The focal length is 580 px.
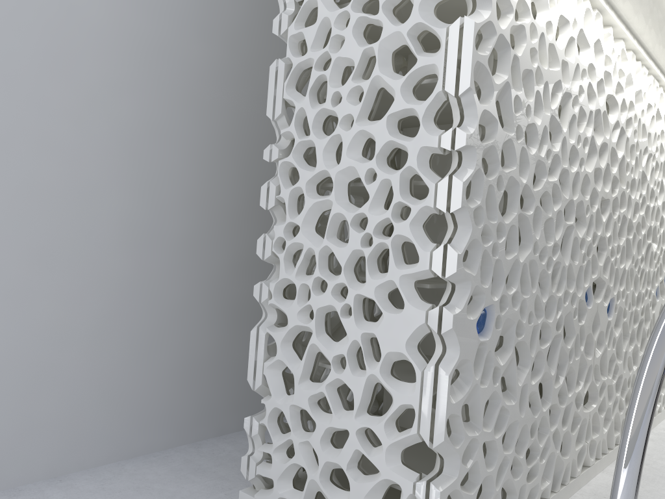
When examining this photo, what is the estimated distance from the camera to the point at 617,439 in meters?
4.60

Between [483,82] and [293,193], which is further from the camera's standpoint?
[293,193]

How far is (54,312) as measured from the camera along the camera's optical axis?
3.41 meters

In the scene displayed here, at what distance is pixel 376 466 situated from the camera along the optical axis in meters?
2.64

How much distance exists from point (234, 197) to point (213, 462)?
190cm

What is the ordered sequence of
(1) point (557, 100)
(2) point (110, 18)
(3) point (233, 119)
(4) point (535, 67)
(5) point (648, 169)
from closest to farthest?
(4) point (535, 67) < (1) point (557, 100) < (2) point (110, 18) < (3) point (233, 119) < (5) point (648, 169)

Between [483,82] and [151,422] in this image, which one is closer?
[483,82]

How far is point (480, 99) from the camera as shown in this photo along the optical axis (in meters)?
2.60

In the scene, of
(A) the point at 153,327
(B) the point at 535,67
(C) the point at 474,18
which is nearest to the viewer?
(C) the point at 474,18

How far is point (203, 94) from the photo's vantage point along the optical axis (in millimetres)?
4122

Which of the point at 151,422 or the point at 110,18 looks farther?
the point at 151,422

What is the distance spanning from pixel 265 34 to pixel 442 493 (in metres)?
3.57

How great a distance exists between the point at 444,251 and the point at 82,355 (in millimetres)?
2366

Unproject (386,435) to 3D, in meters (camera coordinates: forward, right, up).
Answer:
(2.62, 0.25, -0.84)

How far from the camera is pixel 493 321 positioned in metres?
2.73

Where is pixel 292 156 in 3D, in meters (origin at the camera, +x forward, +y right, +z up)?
(3.09, -0.21, 0.50)

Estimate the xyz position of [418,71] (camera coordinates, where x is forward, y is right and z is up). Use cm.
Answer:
(261, 39, 81)

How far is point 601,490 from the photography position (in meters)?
3.88

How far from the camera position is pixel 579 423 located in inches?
150

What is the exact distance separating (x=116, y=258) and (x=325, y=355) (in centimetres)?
165

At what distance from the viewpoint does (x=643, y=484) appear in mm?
4056

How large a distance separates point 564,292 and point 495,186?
1.21m

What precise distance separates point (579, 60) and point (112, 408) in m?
3.61
